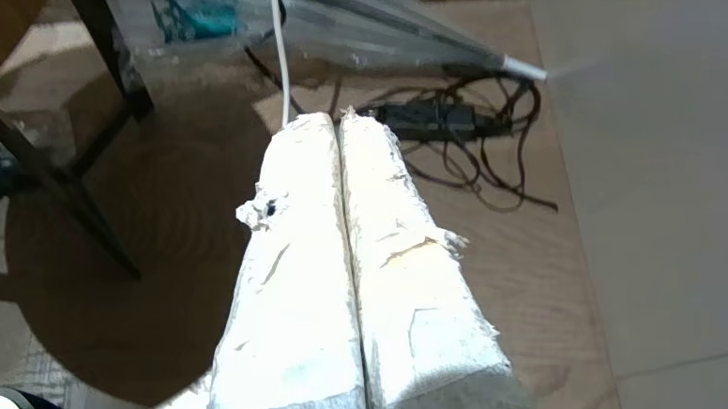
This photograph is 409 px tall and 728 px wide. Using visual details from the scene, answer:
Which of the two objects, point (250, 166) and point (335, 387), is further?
point (250, 166)

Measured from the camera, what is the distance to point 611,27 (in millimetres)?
640

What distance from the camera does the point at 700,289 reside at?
52.2cm

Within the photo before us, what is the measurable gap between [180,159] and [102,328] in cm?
22.5

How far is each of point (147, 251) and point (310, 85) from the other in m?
0.30

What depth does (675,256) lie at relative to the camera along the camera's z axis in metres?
0.55

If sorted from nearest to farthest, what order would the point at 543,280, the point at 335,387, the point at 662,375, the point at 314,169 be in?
1. the point at 335,387
2. the point at 314,169
3. the point at 662,375
4. the point at 543,280

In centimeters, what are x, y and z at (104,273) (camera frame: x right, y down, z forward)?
(-31.1, 8.4, 68.3)

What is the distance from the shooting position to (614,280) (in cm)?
65.9

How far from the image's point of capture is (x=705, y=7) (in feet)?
1.61

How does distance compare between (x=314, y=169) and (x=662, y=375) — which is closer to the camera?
(x=314, y=169)

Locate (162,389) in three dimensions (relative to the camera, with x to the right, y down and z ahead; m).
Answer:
(-0.225, 0.205, 0.645)

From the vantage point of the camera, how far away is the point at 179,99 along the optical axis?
30.19 inches

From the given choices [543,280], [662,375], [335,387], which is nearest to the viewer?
[335,387]

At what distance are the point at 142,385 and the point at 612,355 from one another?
1.653 ft

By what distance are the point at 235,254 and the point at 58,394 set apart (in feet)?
0.81

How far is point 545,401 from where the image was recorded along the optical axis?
26.12 inches

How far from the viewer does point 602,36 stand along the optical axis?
658 mm

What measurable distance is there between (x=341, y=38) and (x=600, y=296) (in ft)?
1.36

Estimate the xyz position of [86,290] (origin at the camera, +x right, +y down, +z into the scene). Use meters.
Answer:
(-0.329, 0.103, 0.673)

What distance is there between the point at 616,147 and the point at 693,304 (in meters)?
0.18

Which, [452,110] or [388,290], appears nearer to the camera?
[388,290]

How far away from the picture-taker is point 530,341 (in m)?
0.69
